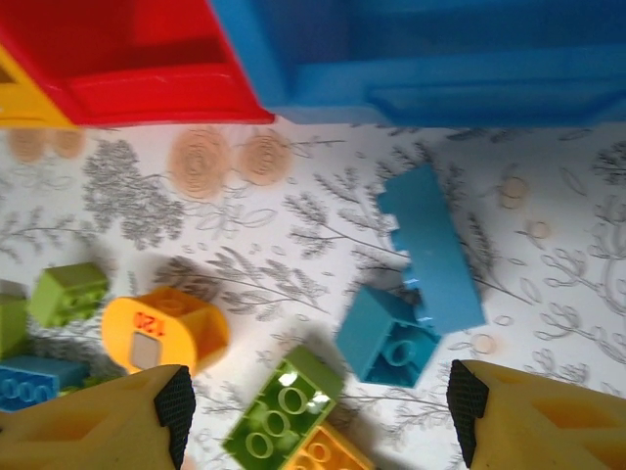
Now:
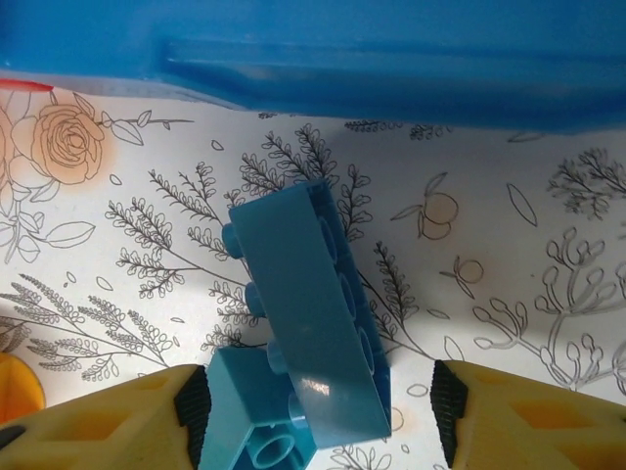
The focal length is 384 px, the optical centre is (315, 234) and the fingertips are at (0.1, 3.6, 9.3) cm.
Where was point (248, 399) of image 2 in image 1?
[388, 306]
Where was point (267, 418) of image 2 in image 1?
[401, 318]
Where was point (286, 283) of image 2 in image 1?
[418, 224]
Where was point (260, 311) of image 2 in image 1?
[401, 246]
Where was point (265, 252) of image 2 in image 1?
[405, 205]
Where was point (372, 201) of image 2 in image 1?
[466, 185]
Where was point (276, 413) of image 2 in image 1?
[407, 318]
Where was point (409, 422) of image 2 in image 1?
[498, 346]
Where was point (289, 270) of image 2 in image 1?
[420, 216]
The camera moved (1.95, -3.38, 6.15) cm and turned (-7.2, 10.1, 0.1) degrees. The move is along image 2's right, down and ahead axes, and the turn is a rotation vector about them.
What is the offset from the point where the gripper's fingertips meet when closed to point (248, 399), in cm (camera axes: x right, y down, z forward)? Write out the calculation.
Match in image 1: (388, 306)
Lens distortion: small
Corrected for the turn = (388, 306) rotated by (7.2, -10.1, -0.1) degrees = (319, 256)
Shift in y = 256 - 399 = -143 px
Pixels from centre = 256 - 234 = 22 px
Depth = (focal length × move down - pixels from centre × move ahead) / shift = (384 × (-3.38) - 22 × 6.15) / (-143) = (-1297.92 - 135.3) / (-143) = -1433.22 / (-143) = 10.0 cm
Right of the camera = (x - centre x) × depth / focal length = (248 - 315) × 10.0 / 384 = -1.7 cm
Down from the camera = (y - centre y) × depth / focal length = (399 - 234) × 10.0 / 384 = 4.3 cm
Offset = (right, down, depth) - fingertips = (-1.7, 4.3, 10.0) - (0.1, 3.6, 9.3) = (-1.8, 0.7, 0.7) cm
Between the fingers? maybe
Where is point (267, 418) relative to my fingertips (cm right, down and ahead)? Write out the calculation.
Match in image 1: (401, 318)
Lens distortion: small
Corrected for the turn = (401, 318) rotated by (7.2, -10.1, -0.1) degrees = (331, 267)
Shift in y = 267 - 418 = -151 px
Pixels from centre = 267 - 234 = 33 px
Depth = (focal length × move down - pixels from centre × move ahead) / shift = (384 × (-3.38) - 33 × 6.15) / (-151) = (-1297.92 - 202.95) / (-151) = -1500.87 / (-151) = 9.9 cm
Right of the camera = (x - centre x) × depth / focal length = (267 - 315) × 9.9 / 384 = -1.2 cm
Down from the camera = (y - centre y) × depth / focal length = (418 - 234) × 9.9 / 384 = 4.7 cm
Offset = (right, down, depth) - fingertips = (-1.2, 4.7, 9.9) - (0.1, 3.6, 9.3) = (-1.3, 1.1, 0.6) cm
Between the fingers? maybe
